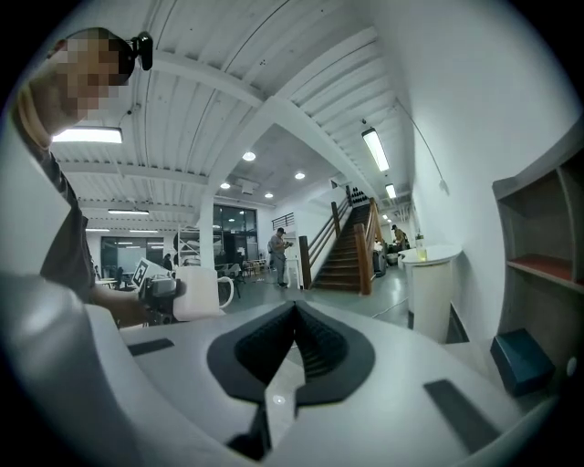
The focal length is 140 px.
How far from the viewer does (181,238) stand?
2492mm

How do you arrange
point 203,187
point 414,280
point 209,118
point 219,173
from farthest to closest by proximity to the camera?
point 203,187
point 219,173
point 209,118
point 414,280

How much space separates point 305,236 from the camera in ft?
11.106

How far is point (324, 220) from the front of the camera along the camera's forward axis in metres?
4.477

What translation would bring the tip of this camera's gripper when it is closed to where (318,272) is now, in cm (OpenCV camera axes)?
(63.2, 100.1, 348.3)

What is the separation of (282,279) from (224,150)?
3.232 m

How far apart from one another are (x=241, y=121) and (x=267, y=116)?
0.457 meters

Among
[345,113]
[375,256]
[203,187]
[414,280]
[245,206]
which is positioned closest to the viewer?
[414,280]

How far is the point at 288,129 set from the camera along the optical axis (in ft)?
4.669

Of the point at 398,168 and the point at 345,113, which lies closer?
the point at 345,113

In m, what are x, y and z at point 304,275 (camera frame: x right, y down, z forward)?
(0.232, 1.013, 3.236)

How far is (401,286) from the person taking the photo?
2191mm

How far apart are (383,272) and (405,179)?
9.024 ft

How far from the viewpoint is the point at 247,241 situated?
756.2cm

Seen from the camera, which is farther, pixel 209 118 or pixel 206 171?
pixel 206 171

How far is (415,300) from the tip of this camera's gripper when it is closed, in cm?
130.3

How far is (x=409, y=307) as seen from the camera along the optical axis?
1287 mm

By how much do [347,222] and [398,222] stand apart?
2502 millimetres

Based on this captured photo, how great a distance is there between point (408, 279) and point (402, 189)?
397.0cm

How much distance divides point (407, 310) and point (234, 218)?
8023 millimetres

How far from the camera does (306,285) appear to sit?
3.199 meters

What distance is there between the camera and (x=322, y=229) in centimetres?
419.7

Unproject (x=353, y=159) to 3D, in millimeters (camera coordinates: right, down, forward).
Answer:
(1183, -1488, 2457)

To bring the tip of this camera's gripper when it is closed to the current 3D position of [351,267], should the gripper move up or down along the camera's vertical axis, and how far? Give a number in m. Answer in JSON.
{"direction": "down", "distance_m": 0.777}

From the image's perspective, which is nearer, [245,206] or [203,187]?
[203,187]

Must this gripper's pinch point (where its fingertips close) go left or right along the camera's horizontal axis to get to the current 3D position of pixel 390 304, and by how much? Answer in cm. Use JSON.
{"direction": "right", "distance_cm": 139.4}

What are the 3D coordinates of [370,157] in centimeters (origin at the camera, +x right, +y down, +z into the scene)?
(152.1, -153.2, 238.0)
